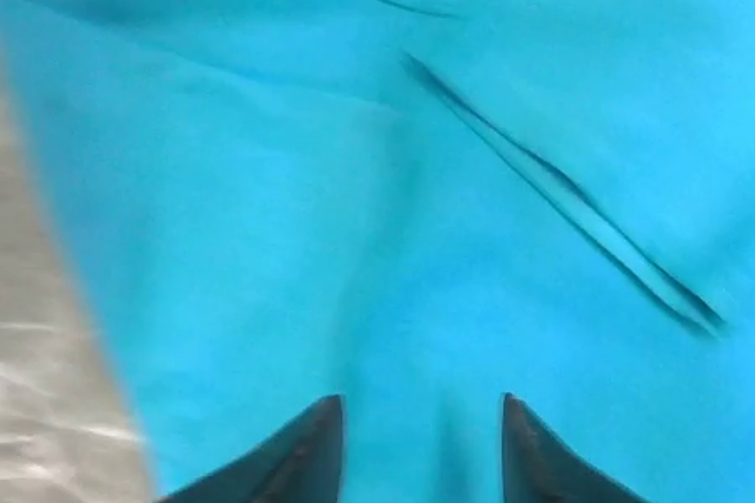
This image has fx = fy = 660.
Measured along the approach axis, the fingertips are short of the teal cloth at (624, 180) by 10.6 centimeters.
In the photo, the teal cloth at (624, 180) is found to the right of the gripper.
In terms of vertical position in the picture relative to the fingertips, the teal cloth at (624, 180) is further up.
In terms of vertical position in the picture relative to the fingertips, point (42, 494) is further down.
